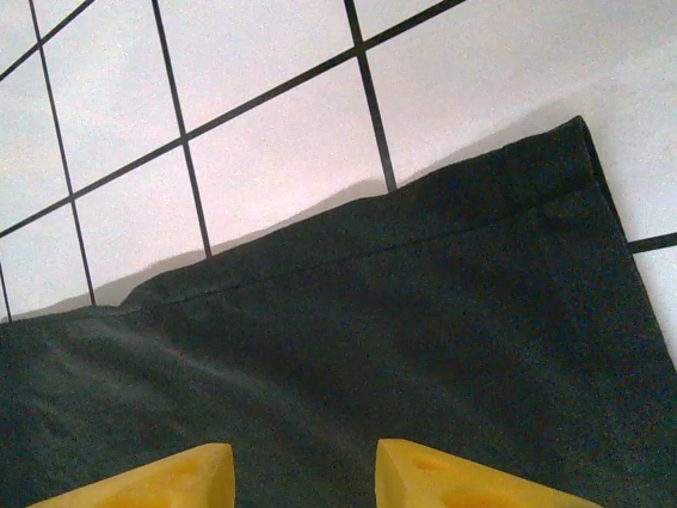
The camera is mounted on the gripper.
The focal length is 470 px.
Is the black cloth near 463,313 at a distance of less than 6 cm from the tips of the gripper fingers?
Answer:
No
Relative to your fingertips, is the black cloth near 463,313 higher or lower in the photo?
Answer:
Higher
